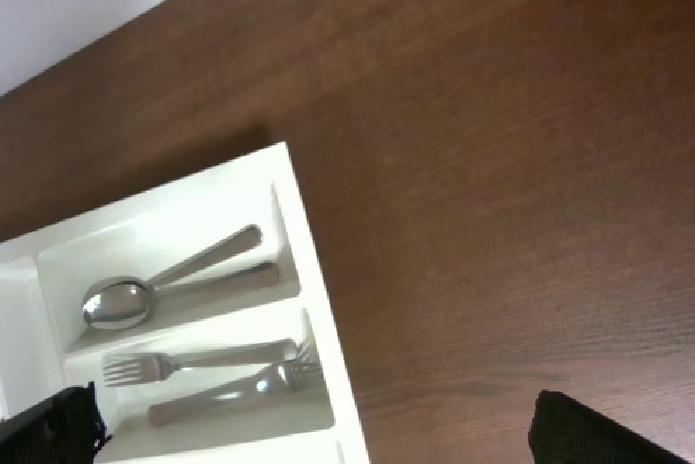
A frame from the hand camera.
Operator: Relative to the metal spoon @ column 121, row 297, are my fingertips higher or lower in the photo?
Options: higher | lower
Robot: lower
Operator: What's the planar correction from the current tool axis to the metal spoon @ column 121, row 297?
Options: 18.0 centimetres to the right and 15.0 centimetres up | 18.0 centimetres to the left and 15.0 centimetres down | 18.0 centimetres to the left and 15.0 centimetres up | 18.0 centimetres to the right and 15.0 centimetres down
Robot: 18.0 centimetres to the left and 15.0 centimetres down
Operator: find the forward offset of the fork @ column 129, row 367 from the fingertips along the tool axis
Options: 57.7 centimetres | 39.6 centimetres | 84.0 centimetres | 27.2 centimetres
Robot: 27.2 centimetres
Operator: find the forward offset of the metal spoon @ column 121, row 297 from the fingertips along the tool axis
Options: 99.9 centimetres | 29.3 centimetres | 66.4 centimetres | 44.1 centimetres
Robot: 29.3 centimetres
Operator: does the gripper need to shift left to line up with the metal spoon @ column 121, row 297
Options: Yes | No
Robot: Yes
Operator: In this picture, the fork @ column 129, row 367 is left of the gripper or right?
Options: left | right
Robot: left
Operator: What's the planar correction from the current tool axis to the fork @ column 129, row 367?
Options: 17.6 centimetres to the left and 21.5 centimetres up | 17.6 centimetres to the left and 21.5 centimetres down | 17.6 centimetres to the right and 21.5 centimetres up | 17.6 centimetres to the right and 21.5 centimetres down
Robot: 17.6 centimetres to the left and 21.5 centimetres down
